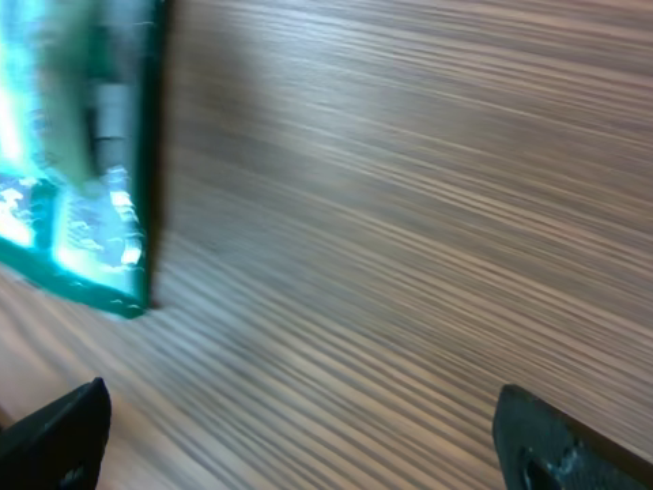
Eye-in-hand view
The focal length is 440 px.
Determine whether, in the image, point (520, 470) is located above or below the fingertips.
Below.

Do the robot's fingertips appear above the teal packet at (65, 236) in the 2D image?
No.

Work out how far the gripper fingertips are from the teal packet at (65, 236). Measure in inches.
Roughly 8.0 inches.

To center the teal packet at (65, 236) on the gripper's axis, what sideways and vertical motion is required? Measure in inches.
Left: 5.2 inches, down: 1.1 inches.

